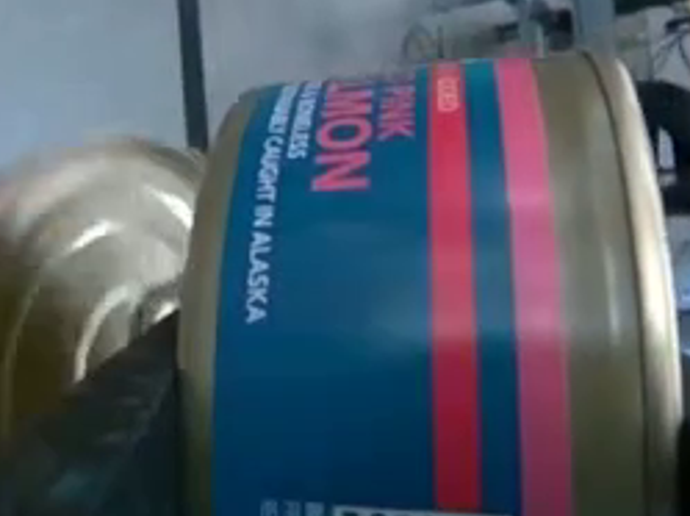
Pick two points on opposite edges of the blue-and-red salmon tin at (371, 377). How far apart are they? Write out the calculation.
Real span ≈ 4.4 cm
Edge pixels: (181, 377), (677, 377)
Apparent span = 677 − 181 = 496 px
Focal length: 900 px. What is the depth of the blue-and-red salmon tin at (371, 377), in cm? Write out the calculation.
Distance = focal length × real span ÷ apparent span = 900 × 4.4 ÷ 496 = 8.0 cm
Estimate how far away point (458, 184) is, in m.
0.09
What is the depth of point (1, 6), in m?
1.48
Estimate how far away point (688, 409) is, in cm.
7.5
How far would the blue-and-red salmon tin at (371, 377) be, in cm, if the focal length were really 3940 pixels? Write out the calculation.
Distance = focal length × real span ÷ apparent span = 3940 × 4.4 ÷ 496 = 35.0 cm
